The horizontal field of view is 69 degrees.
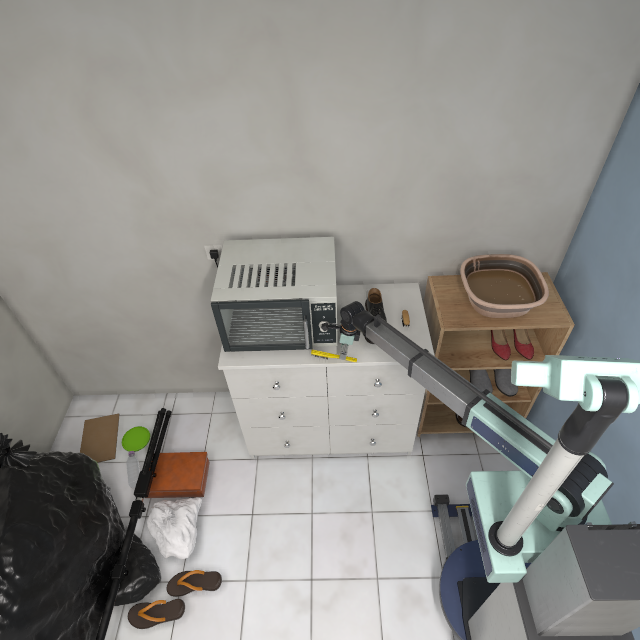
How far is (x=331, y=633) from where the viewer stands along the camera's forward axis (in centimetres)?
200.5

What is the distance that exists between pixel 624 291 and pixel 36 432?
2.874m

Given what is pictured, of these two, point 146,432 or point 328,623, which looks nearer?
point 328,623

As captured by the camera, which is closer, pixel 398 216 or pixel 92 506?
pixel 398 216

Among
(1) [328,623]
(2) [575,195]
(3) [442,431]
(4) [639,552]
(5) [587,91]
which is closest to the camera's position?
(4) [639,552]

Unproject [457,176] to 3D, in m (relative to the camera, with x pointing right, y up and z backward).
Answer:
(0.542, 0.566, -1.844)

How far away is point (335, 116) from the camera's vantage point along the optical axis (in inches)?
65.79

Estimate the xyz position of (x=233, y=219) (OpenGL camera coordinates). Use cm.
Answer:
(-36.7, 42.6, -198.4)

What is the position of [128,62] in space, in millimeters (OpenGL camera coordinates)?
(-630, 848, -1540)

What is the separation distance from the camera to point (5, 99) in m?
1.623

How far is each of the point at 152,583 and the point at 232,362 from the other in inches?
42.91

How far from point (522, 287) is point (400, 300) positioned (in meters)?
0.532

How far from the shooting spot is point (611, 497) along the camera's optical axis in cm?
182.8

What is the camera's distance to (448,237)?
205.7 centimetres

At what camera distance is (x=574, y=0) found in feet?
4.660

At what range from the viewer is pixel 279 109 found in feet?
5.421

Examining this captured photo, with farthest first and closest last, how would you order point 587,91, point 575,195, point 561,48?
point 575,195 > point 587,91 > point 561,48

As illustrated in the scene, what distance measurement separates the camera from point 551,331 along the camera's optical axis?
2.145 metres

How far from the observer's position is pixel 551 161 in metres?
1.800

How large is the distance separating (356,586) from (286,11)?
228.2cm

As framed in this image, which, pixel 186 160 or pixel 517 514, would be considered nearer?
pixel 517 514

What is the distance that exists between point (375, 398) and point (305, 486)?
0.696 meters

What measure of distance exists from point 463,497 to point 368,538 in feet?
1.751
